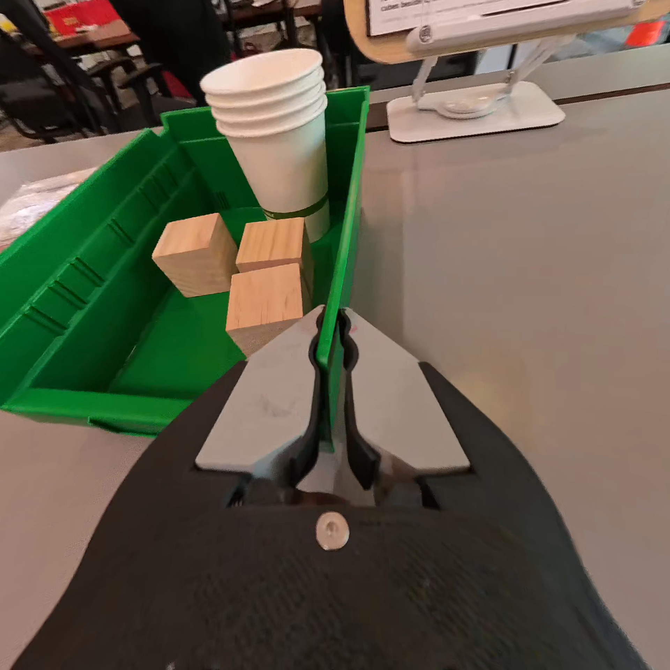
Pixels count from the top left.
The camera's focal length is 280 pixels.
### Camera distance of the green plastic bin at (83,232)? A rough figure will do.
Around 8 inches.

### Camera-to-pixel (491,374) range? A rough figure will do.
The camera is 8 inches from pixel (491,374).

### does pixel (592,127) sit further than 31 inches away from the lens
No

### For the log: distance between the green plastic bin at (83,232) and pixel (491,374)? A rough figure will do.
12 inches

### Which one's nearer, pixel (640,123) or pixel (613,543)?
It looks like pixel (613,543) is nearer.

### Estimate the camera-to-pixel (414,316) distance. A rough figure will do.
Somewhere near 9 inches.

